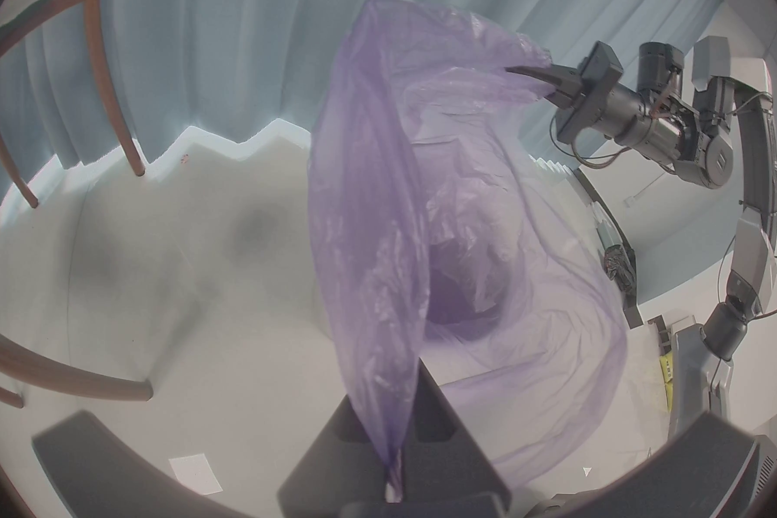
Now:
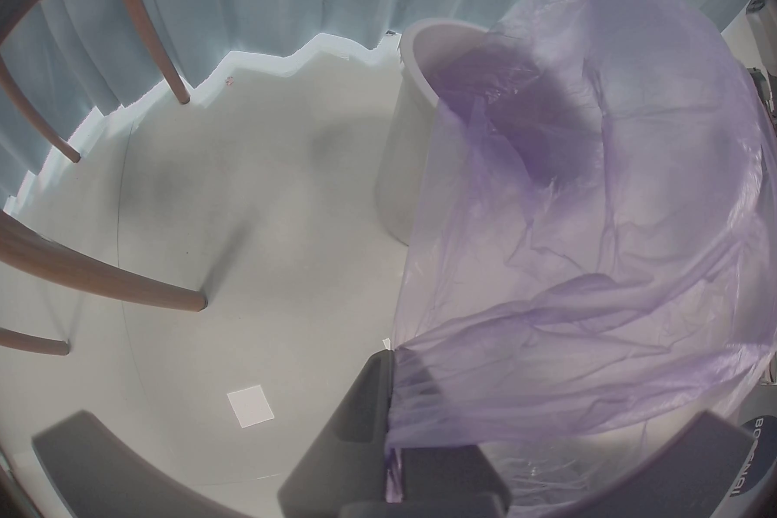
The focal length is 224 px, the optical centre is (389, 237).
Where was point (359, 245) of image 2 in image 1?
[297, 344]
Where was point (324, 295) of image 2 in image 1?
[264, 391]
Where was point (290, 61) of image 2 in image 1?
[244, 146]
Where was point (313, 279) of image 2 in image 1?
[253, 376]
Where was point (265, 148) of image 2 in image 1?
[212, 238]
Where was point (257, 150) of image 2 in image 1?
[204, 239]
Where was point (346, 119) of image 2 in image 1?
[291, 213]
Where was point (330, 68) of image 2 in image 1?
[282, 155]
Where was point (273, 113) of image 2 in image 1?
[222, 201]
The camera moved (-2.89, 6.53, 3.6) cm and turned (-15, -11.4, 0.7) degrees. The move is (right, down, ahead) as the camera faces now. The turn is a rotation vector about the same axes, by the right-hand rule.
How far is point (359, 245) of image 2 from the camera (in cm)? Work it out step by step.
Same point in image 1: (297, 344)
Lens distortion: too large to triangulate
Depth by eye ≈ 33.6 cm
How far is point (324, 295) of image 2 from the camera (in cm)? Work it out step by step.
Same point in image 1: (264, 391)
Lens distortion: too large to triangulate
Depth by eye ≈ 30.3 cm
